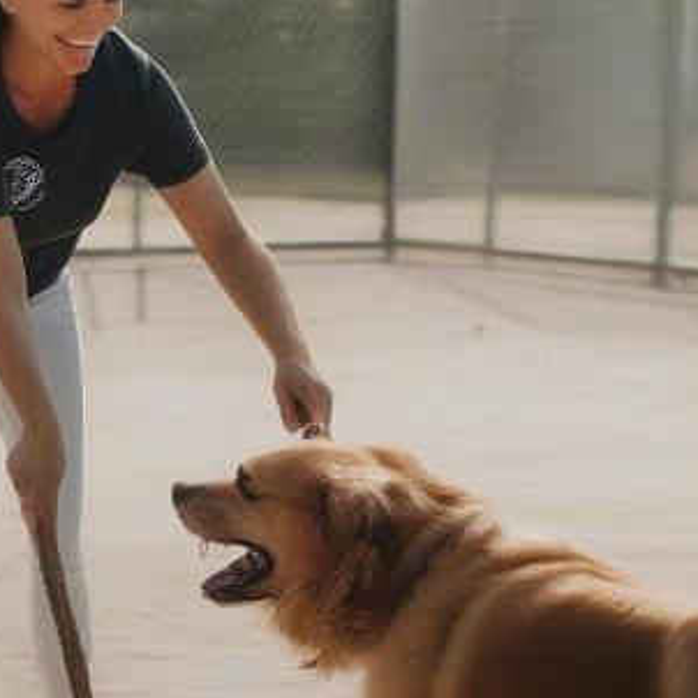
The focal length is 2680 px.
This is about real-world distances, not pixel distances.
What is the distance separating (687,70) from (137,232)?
11.6 ft

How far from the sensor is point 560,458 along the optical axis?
9.29 m

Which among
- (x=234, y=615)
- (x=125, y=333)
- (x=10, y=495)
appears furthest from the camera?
(x=125, y=333)

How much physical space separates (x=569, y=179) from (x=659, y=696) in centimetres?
1215

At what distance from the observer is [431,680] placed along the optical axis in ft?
13.4

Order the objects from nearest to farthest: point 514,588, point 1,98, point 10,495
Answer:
point 514,588
point 1,98
point 10,495

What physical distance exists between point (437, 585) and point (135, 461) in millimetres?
5239

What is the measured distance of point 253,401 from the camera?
10.7m

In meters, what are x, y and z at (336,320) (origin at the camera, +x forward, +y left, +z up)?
(13.70, 0.07, 0.15)

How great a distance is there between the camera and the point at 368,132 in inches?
677

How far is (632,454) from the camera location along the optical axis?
9433mm

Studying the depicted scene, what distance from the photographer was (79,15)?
4.73m

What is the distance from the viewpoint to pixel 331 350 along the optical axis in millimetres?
12507

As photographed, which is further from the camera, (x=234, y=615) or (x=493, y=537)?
(x=234, y=615)

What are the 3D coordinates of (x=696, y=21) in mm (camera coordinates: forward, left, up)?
(14695, -1895, 1781)

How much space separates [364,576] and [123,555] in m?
3.60

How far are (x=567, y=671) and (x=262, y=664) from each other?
8.79ft

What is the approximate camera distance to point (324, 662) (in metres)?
4.20

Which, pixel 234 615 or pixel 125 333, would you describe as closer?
pixel 234 615

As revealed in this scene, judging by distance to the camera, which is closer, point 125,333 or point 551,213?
point 125,333

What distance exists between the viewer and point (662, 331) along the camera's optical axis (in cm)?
1314

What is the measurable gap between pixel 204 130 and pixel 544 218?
2.41 metres

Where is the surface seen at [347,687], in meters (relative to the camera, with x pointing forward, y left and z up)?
(6.25, 0.00, -0.79)
